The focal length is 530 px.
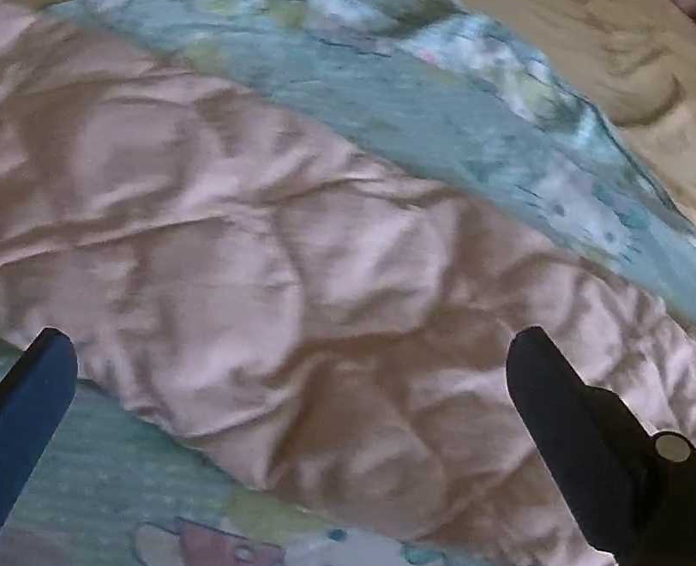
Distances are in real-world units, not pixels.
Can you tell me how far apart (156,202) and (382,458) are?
0.12 metres

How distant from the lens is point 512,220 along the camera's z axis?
10.38 inches

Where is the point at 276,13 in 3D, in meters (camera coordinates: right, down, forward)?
(-0.043, -0.167, 0.296)

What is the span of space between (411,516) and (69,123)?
190mm

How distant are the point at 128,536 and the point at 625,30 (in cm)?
76.9

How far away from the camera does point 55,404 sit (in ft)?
0.29

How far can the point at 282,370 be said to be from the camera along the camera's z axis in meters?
0.18

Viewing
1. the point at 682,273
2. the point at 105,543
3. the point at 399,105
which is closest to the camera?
the point at 105,543

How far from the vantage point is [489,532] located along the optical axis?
0.17m

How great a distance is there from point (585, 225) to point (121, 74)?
0.976ft

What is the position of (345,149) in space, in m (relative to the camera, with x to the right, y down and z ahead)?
(-0.001, -0.062, 0.241)

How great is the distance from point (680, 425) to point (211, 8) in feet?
1.21

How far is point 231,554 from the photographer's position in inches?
6.65

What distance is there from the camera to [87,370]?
0.15m

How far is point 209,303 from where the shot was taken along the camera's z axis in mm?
173

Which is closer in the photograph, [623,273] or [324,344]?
[324,344]

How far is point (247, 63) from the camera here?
27.1 cm

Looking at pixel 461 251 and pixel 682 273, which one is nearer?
pixel 461 251

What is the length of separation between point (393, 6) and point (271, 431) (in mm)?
324

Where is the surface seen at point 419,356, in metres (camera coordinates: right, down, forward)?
(0.028, 0.029, 0.203)

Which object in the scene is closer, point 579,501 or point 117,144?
point 579,501

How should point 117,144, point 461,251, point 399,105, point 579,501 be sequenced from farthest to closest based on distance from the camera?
point 399,105
point 461,251
point 117,144
point 579,501

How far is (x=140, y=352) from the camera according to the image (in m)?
0.15
